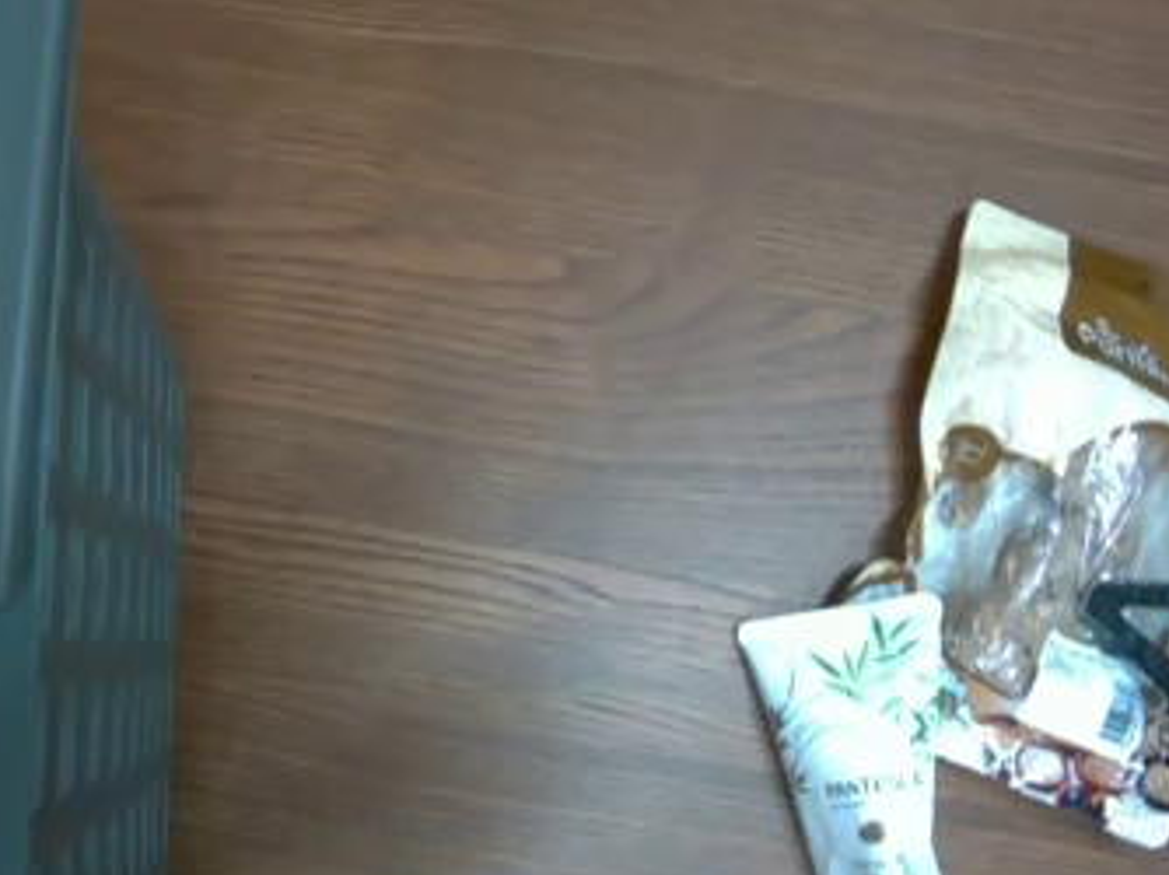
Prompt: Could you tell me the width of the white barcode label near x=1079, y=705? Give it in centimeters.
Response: 4.6 cm

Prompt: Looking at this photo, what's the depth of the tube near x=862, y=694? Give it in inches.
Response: 16.9 in

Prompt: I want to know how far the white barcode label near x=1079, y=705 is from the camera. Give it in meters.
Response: 0.433 m

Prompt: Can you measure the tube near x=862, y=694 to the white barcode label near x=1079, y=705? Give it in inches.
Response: 3.3 in

